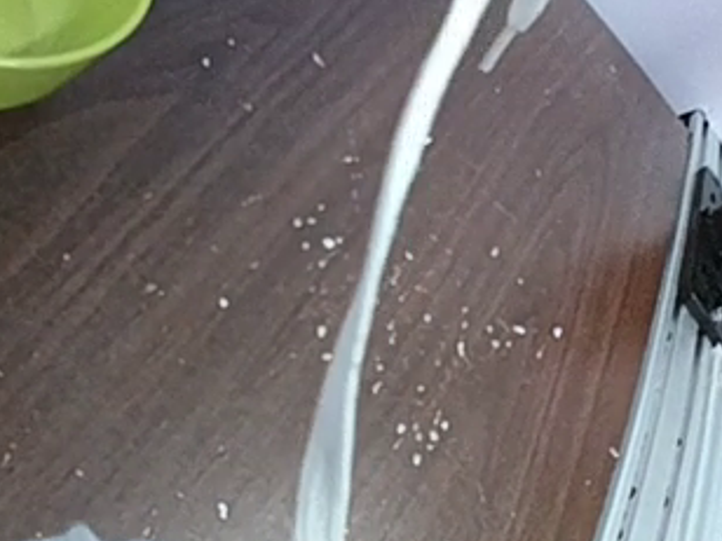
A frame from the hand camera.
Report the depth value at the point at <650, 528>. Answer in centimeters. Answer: 37.8 cm
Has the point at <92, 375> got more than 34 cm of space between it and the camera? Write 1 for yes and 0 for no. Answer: 0
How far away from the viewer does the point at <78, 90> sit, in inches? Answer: 10.4 in
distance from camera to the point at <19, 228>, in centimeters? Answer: 22.9 cm
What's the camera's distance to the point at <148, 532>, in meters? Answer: 0.214 m
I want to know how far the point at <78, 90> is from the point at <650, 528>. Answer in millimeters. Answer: 340 mm
